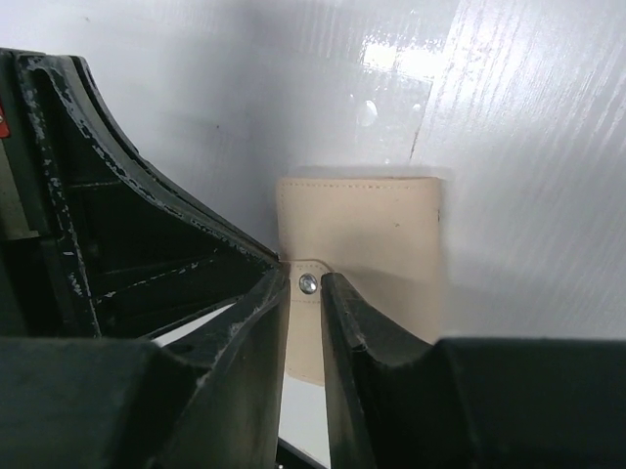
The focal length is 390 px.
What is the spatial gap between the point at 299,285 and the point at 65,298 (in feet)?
0.313

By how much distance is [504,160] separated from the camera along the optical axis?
153 millimetres

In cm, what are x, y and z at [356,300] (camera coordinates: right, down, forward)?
(1.3, 2.0, 10.9)

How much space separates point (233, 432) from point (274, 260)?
0.397 feet

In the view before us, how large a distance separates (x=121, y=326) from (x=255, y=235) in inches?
3.46

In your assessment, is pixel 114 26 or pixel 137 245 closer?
pixel 137 245

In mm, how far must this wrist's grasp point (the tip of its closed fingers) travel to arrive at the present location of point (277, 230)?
63

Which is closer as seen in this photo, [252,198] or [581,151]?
[581,151]

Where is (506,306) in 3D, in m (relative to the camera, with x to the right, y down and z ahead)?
(0.084, 0.032, 0.164)

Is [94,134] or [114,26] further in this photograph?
[114,26]

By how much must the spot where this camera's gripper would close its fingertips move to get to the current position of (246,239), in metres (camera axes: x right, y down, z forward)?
(-0.026, -0.015, 0.023)

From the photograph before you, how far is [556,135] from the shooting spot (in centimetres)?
14.3

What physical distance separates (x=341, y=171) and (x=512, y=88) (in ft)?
0.255

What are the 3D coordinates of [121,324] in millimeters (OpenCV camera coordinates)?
(-71, 35, 144)

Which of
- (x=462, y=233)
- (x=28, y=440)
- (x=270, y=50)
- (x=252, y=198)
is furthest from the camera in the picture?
(x=252, y=198)

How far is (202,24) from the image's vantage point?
0.200 m

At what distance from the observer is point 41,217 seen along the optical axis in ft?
0.374

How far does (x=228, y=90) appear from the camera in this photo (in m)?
0.202

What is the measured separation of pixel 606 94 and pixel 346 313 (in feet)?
0.404

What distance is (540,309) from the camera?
6.23 inches

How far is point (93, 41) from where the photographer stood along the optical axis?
0.238 metres

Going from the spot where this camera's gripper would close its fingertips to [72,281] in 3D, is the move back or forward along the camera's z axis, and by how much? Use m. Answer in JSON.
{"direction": "back", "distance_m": 0.024}

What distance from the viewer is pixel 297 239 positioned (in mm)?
184

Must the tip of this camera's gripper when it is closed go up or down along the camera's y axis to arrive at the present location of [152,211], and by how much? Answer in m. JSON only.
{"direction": "up", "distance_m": 0.026}

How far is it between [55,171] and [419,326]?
0.494ft

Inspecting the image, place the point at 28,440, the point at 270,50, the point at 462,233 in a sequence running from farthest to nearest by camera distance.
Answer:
1. the point at 270,50
2. the point at 462,233
3. the point at 28,440

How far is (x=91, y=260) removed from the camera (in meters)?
0.131
